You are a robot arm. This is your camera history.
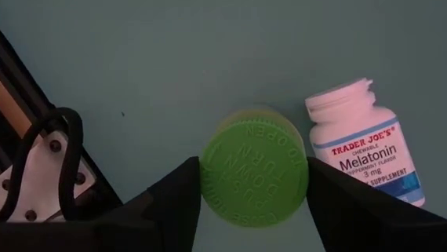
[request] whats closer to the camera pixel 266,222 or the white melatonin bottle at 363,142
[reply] Pixel 266,222.
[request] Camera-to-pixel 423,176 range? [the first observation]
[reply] I'd say 178 millimeters.
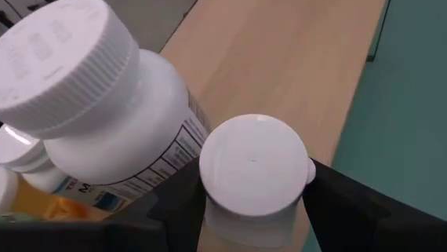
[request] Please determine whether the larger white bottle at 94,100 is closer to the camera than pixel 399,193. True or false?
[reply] true
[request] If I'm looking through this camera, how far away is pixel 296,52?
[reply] About 219 millimeters from the camera.
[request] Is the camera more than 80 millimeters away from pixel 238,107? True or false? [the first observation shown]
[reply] true
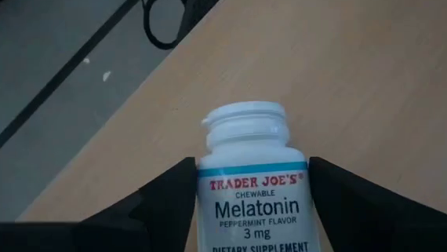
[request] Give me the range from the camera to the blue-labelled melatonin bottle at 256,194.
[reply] It's 89 millimeters away.
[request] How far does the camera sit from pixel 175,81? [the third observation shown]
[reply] Pixel 175,81 sits about 160 millimeters away.
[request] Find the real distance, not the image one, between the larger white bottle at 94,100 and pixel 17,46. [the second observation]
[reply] approx 40 millimeters
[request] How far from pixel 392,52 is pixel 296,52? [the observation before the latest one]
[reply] They're about 232 millimeters apart.
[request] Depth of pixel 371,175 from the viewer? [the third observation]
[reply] Somewhere near 127 millimeters.
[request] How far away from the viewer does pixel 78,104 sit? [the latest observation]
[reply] It's 1356 millimeters away.
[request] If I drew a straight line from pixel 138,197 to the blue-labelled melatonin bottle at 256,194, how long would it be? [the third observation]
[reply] Roughly 40 millimeters in a straight line.
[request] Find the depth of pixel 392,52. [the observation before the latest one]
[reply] It's roughly 357 millimeters from the lens.
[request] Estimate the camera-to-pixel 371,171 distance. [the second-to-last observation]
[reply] Somewhere near 288 millimeters.
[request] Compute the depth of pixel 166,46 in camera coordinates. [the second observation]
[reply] Estimated at 276 millimeters.
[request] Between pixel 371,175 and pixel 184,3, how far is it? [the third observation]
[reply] My estimate is 1319 millimeters.
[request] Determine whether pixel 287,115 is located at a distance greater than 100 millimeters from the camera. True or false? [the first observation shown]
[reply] true
